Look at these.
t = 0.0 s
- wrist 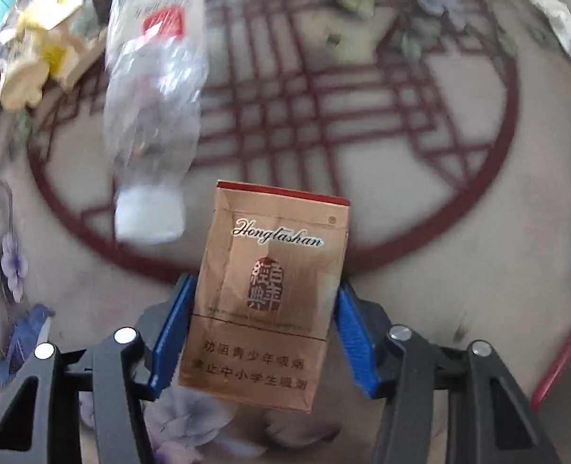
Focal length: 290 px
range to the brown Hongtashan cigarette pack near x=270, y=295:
4.3 in
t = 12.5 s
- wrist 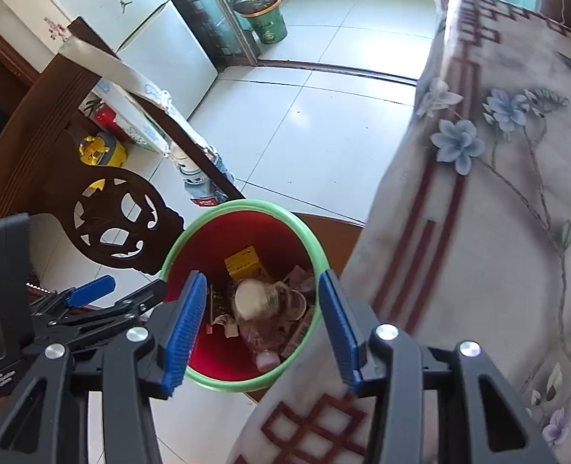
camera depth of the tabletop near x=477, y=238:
8.3 in
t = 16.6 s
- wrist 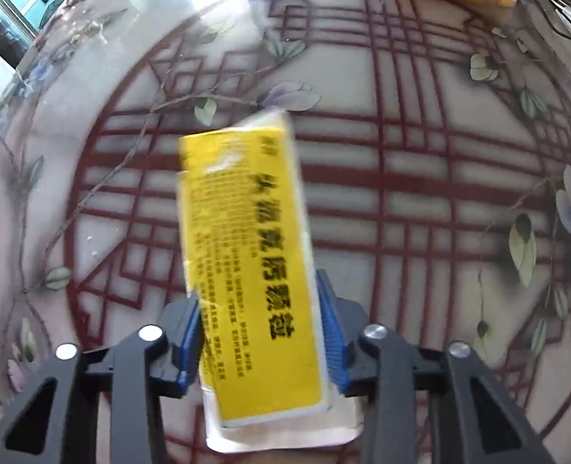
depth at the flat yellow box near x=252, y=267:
3.7 in
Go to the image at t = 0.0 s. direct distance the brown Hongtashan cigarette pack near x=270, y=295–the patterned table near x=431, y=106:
5.4 in
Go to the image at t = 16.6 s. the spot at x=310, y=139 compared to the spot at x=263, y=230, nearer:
The spot at x=263, y=230
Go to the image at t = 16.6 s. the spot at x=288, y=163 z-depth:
4.0 in
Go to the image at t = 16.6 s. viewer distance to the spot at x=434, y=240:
5.5 in
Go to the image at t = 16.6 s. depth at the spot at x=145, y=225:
6.0 in
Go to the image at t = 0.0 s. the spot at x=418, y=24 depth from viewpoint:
6.0 in
